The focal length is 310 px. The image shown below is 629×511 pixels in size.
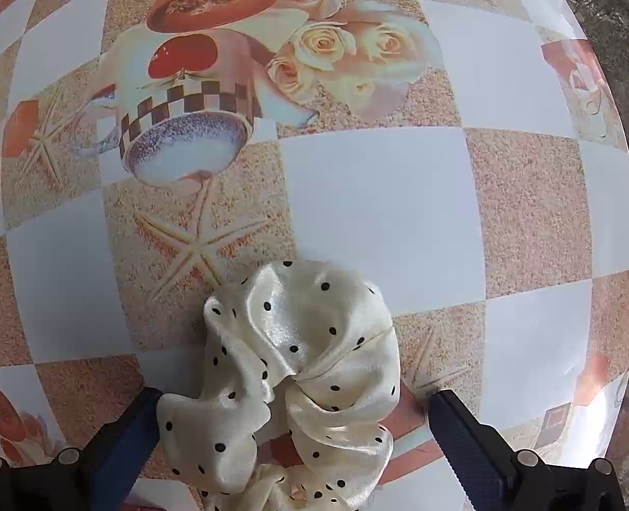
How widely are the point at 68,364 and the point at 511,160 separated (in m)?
0.17

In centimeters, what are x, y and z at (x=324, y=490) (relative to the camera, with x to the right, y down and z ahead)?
(0.4, 6.7, 7.1)

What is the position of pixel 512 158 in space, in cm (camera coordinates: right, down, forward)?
(6.4, -3.4, 8.4)

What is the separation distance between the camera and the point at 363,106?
8.3 centimetres

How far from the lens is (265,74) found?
0.266 feet

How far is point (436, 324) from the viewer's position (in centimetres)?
8.7

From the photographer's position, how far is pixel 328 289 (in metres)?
0.08

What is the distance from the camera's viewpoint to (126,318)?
8.4 centimetres

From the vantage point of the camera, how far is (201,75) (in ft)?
0.26

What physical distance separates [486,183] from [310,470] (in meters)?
0.10

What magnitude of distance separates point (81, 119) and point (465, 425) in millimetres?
159

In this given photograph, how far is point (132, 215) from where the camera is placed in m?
0.08

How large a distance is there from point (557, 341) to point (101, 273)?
16.2 centimetres

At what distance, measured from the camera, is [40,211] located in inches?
3.17

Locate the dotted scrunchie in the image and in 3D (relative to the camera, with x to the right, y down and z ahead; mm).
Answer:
(294, 390), at (-5, 36, 78)

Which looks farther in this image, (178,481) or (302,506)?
(178,481)
